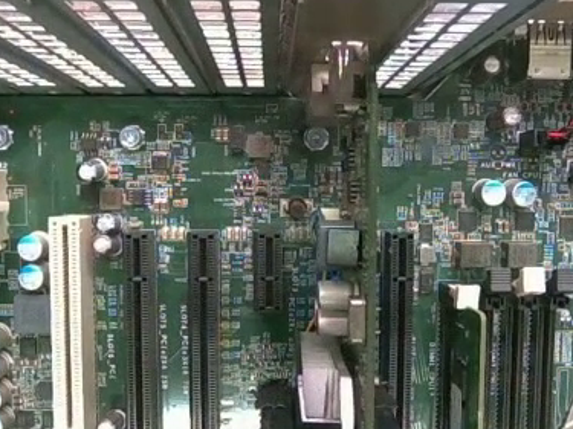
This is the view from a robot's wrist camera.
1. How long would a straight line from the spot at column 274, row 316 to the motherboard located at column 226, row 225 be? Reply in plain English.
distance from the spot at column 274, row 316 to the motherboard located at column 226, row 225 is roughly 3.3 centimeters
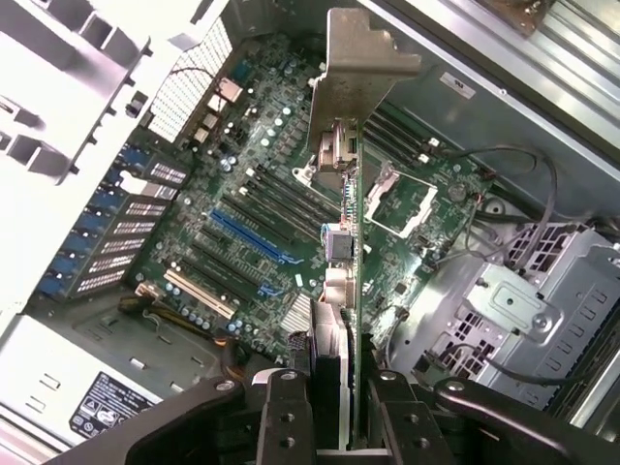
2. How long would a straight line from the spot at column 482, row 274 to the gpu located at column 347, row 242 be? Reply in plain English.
distance from the spot at column 482, row 274 to the gpu located at column 347, row 242 is roughly 26.3 centimeters
